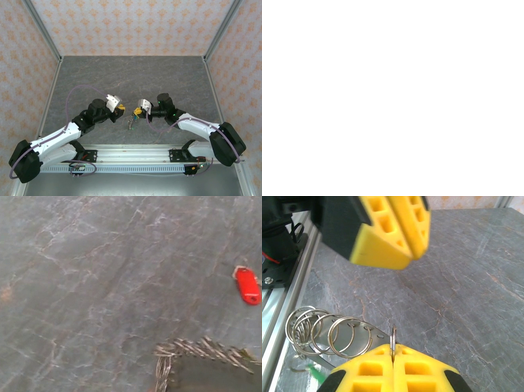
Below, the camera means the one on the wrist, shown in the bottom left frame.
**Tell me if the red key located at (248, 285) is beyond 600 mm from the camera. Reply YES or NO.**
NO

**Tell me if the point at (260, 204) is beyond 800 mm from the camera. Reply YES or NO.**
NO

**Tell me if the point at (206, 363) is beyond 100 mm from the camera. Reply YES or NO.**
YES

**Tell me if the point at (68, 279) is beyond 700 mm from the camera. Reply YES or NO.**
NO

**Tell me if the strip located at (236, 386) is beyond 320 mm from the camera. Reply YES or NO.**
NO

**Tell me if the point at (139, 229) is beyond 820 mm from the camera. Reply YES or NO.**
NO

